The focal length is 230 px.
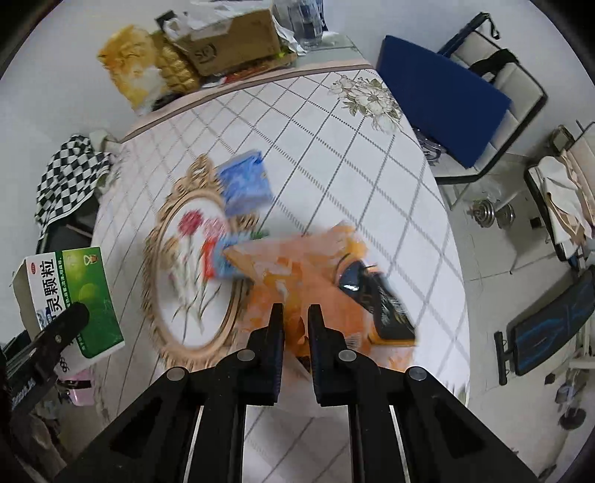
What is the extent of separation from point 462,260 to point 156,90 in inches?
53.19

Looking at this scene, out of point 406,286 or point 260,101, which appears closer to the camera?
point 406,286

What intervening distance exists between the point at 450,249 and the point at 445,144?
561 millimetres

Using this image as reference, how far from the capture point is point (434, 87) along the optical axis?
451mm

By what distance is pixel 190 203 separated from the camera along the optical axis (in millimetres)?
329

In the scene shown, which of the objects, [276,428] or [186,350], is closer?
[276,428]

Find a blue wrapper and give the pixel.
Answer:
(245, 186)

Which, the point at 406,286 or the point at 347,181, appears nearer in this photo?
the point at 406,286

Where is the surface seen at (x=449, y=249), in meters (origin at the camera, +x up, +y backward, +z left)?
(0.004, -0.243, -0.193)

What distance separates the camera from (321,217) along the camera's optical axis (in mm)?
283

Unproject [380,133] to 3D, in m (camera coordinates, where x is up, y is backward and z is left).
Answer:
(0.184, -0.303, -0.130)

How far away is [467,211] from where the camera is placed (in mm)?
938

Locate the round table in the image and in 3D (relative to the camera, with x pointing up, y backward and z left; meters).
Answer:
[335,156], at (0.137, -0.304, -0.056)

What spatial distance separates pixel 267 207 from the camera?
0.987ft

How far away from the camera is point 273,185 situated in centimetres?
30.8

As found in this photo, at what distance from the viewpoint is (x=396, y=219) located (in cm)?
26.5

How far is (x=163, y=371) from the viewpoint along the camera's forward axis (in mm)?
266

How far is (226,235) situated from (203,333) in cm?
13.7

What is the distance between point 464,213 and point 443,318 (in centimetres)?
103.5

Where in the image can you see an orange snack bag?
(320,286)

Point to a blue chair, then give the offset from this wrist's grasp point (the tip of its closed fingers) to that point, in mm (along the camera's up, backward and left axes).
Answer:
[443,97], offset (497, -325, -435)
